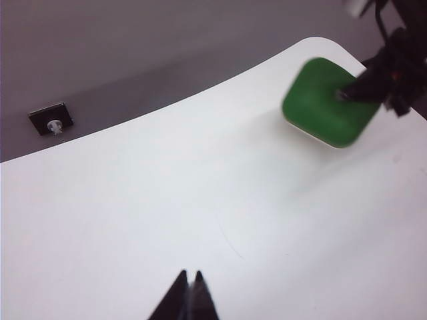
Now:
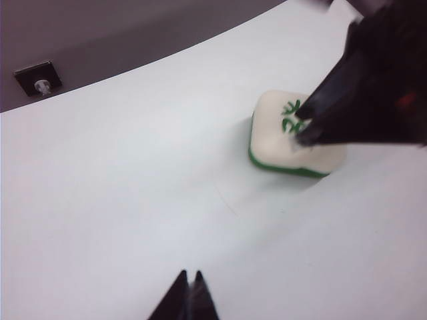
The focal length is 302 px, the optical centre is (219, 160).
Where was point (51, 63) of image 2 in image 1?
[63, 105]
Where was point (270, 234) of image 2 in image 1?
[274, 276]
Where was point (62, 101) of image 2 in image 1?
[76, 146]
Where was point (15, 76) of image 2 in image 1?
[30, 117]
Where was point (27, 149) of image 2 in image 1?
[41, 191]
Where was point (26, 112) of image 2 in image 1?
[42, 156]
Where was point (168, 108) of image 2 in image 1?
[175, 151]
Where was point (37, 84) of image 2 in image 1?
[50, 124]
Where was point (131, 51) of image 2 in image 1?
[139, 92]
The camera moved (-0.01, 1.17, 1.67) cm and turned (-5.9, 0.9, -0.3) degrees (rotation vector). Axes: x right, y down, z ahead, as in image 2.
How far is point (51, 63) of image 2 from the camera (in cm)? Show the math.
In image 1: (63, 105)
Lens distortion: small
Corrected for the turn = (63, 105) rotated by (5.9, -0.9, 0.3) degrees = (53, 71)
Shift in y = 71 - 63 = 8 px, too small to triangulate
Depth by eye: about 72.5 cm
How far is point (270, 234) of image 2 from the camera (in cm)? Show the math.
In image 1: (274, 276)
Lens distortion: small
Corrected for the turn = (274, 276) rotated by (5.9, -0.9, 0.3) degrees = (267, 242)
Shift in y = 242 - 234 = 8 px, too small to triangulate
Depth by eye: about 32.4 cm
